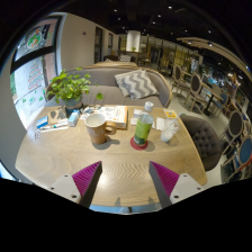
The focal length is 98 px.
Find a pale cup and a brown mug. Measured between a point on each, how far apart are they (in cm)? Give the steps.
Pale cup: at (169, 130), depth: about 43.8 cm
Brown mug: at (97, 127), depth: about 37.0 cm
Difference across the image: about 31.7 cm
Depth difference = 43.8 - 37.0 = 6.8 cm
Total distance = sqrt(difference across the image^2 + depth difference^2) = sqrt(31.7^2 + 6.8^2) = 32.4 cm
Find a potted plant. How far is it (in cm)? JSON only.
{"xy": [70, 87], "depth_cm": 47.0}
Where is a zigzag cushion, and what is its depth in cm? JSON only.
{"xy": [135, 82], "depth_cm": 122.0}
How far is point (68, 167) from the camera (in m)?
0.348
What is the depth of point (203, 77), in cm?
384.1
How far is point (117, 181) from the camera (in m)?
0.338
